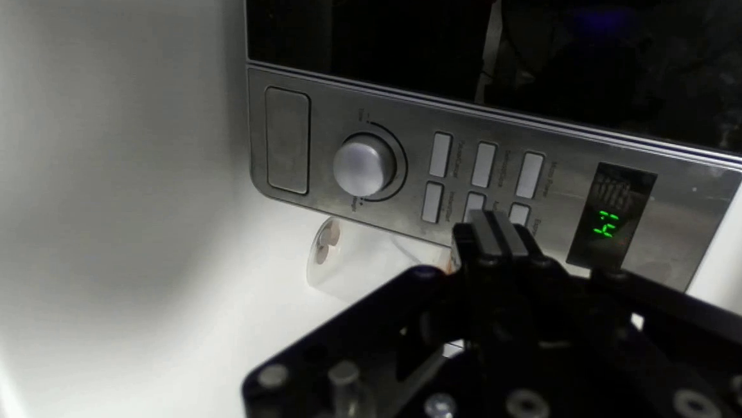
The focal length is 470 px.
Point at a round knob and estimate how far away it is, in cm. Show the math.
Pixel: (364, 164)
Edges: (341, 188), (386, 143)
Apparent span = √((386 - 341)² + (188 - 143)²) = 64 px
Real span ≈ 3.3 cm
Depth = focal length × real span / apparent span = 470 × 3.3 / 64 = 24.2 cm
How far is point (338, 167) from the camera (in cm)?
24.2
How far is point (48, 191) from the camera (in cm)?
17.5
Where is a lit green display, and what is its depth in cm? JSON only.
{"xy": [606, 222], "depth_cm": 21.4}
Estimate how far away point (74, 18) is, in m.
0.17
